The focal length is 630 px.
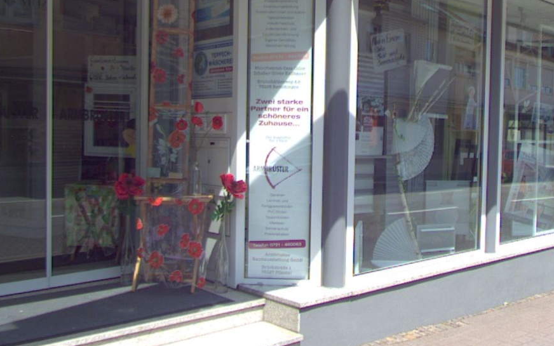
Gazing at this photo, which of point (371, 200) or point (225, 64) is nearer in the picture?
point (225, 64)

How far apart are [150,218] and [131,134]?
756 mm

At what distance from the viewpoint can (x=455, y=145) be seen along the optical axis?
640cm

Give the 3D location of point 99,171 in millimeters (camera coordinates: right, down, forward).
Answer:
(-1474, -11, 5222)

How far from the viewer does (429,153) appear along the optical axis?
20.1ft

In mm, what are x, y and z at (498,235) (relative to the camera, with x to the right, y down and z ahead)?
(2389, 646, 6847)

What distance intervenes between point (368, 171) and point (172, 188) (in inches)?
73.1

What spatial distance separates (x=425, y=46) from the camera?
5.85 meters

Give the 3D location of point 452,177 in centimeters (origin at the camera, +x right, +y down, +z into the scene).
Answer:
(158, 4, 572)

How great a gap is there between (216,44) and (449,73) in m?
2.79

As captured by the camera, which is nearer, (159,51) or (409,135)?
(159,51)

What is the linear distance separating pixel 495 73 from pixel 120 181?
442 cm

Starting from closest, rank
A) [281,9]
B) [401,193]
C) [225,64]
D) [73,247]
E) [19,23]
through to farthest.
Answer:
[281,9], [225,64], [73,247], [401,193], [19,23]

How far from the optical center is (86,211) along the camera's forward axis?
5.08 metres

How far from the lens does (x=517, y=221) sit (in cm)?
696

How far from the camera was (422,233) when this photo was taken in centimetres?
550

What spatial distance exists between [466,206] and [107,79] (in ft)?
11.1

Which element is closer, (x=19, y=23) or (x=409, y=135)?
(x=409, y=135)

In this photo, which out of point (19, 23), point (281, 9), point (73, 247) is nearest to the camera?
point (281, 9)

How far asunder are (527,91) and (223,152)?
3.99m

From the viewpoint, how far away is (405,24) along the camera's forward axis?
582 centimetres

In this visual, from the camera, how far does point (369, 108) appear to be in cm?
537

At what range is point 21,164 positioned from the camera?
671 cm
